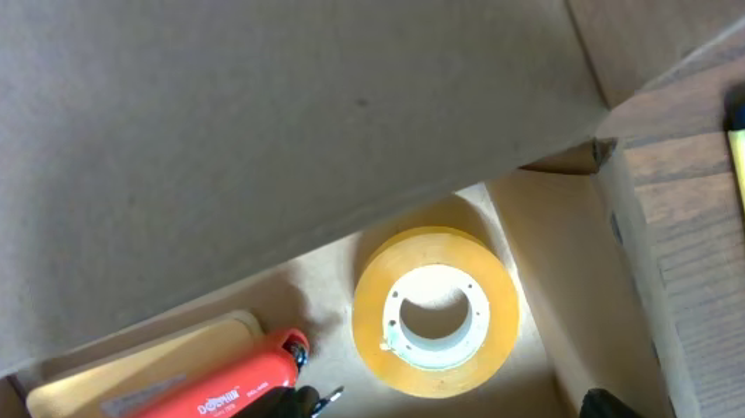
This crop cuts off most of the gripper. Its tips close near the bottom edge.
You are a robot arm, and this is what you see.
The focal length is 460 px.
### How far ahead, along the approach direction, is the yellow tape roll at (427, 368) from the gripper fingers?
48 millimetres

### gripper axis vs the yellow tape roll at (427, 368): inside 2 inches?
yes

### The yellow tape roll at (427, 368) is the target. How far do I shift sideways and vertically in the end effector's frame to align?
2 millimetres to the left; 29 millimetres down

